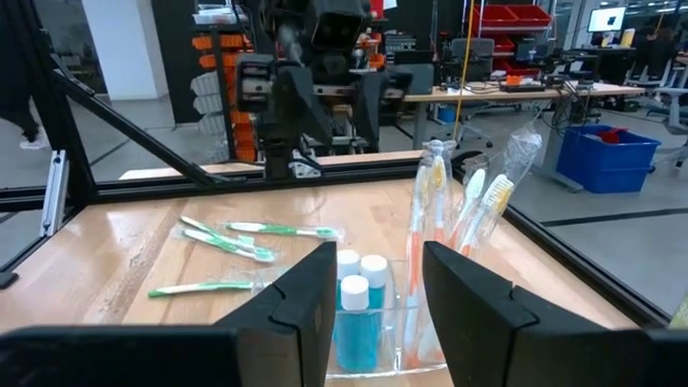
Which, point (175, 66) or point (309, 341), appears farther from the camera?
point (175, 66)

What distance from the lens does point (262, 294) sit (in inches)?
2.77

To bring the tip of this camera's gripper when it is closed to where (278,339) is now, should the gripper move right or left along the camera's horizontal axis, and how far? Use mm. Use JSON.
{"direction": "left", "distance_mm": 20}

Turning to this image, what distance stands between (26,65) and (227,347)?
0.727 meters

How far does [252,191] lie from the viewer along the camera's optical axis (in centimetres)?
68.3

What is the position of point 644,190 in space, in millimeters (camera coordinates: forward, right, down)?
(2722, 2349, -33)

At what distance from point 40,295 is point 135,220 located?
0.182 metres

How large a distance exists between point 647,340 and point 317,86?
13.36 inches

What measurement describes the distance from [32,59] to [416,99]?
1996mm

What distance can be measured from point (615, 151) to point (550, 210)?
0.706m

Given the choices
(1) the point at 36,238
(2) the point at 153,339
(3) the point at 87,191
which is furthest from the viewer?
(3) the point at 87,191

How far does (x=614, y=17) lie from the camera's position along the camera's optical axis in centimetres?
434.2

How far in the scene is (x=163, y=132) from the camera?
142.94 inches

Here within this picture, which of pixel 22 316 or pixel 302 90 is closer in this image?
pixel 302 90

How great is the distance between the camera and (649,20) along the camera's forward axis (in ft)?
13.816

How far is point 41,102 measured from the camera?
0.557 meters

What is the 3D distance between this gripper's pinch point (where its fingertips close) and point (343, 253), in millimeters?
215

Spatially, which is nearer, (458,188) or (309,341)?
(309,341)

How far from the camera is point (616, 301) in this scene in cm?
38.6

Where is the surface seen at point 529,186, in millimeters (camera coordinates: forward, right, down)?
(2824, 1487, -70)

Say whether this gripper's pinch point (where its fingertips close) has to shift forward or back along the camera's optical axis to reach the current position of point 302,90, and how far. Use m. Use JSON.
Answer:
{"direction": "forward", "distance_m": 0.204}

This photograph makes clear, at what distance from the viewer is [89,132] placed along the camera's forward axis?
157.53 inches

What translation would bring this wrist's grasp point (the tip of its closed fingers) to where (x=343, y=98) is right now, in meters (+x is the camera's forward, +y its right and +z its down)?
(0.253, -0.014, -0.119)

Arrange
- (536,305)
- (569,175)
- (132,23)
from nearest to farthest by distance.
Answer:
(536,305)
(569,175)
(132,23)

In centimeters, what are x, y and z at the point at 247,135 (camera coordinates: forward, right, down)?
(275.3, -78.5, -46.7)

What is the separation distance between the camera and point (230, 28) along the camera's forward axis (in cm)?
235.8

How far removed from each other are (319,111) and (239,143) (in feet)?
8.649
